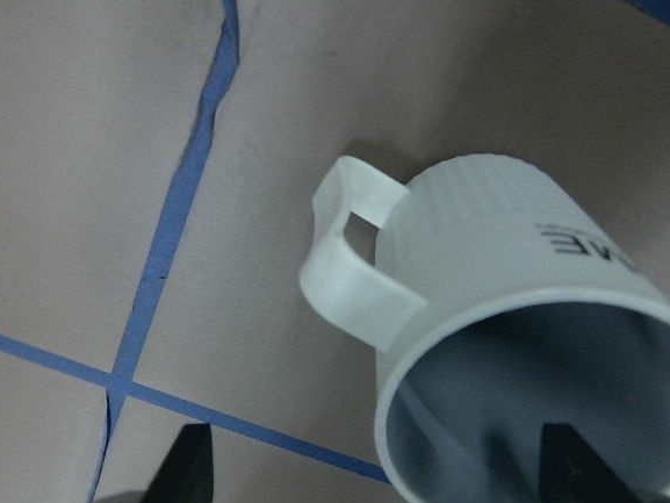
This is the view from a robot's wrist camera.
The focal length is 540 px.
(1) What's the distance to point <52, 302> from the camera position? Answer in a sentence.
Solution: I'd say 9.2 inches.
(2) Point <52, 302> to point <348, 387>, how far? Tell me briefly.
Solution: 5.4 inches or so.
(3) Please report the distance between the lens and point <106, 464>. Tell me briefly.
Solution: About 11.2 inches from the camera.
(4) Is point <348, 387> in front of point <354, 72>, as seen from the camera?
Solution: no
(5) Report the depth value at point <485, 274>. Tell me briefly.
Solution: Close to 4.8 inches.
